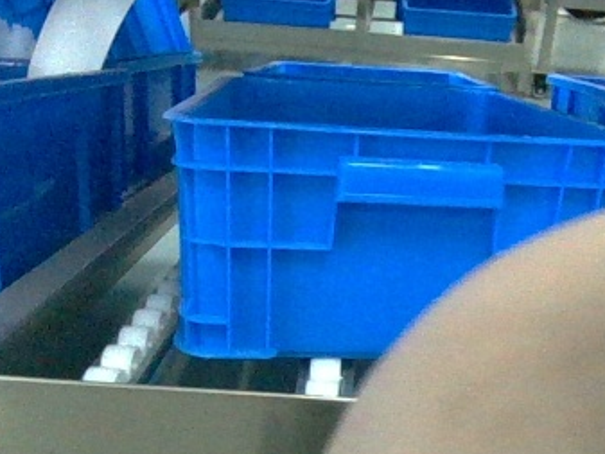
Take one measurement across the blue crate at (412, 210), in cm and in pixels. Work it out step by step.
Physical size ≈ 28.0 cm
Edge pixels: (181, 214), (600, 207)
Apparent size = √((600 - 181)² + (214 - 207)²) = 419 px
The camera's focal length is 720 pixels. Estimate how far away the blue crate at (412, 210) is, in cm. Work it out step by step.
Depth = focal length × physical size / apparent size = 720 × 28.0 / 419 = 48.1 cm
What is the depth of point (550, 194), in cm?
49.6
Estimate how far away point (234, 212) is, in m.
0.449
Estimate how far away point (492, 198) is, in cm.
46.2
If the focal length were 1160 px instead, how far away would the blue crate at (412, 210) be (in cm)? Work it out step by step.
Depth = focal length × physical size / apparent size = 1160 × 28.0 / 419 = 77.5 cm
